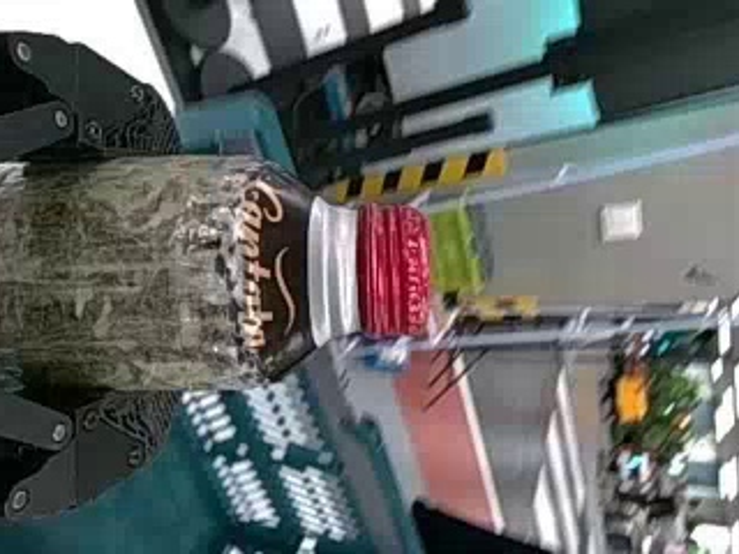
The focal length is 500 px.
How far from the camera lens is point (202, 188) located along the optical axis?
5.10 inches

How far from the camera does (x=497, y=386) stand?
335.0cm

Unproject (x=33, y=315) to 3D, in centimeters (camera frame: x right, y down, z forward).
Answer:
(-8.8, 1.0, 13.0)

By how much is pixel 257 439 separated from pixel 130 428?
0.353m

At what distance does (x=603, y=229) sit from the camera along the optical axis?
190.5 cm

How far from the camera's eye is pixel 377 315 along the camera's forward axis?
0.469 ft

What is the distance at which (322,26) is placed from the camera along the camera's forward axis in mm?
2396

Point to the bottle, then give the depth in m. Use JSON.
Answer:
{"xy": [142, 271], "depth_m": 0.125}

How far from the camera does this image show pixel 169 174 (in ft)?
0.440

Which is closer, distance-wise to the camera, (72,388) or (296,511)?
(72,388)

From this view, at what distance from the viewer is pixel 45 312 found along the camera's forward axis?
0.129 metres

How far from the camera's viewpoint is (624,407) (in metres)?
3.208

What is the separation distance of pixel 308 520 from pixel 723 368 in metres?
3.168

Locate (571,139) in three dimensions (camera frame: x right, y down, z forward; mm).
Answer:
(739, -504, 1829)

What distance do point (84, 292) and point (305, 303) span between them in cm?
5.7

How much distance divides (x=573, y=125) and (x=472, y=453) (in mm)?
1983

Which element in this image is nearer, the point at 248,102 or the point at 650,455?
the point at 248,102

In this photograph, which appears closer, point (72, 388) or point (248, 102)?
point (72, 388)
